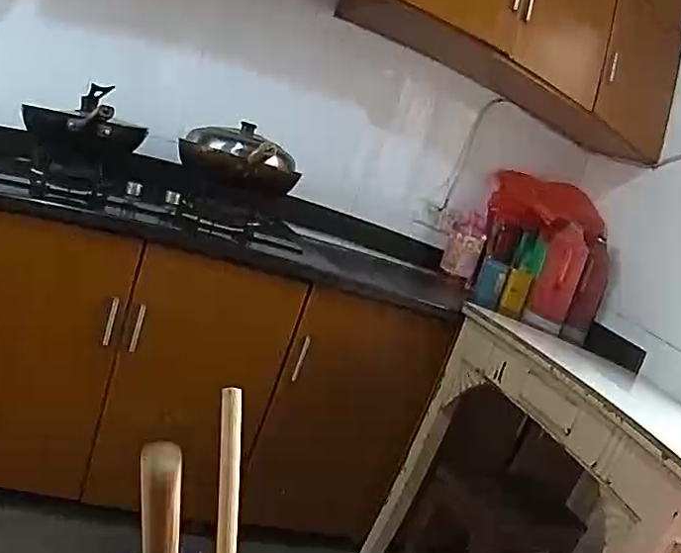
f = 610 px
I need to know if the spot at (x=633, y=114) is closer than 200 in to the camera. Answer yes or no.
Yes

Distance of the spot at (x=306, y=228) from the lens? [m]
1.935 m

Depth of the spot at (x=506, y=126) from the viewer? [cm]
212.8 cm

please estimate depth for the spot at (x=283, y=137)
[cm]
185.0 cm

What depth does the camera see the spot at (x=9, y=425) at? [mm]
1197 mm

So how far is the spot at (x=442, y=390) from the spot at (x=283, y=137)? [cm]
88.5 cm

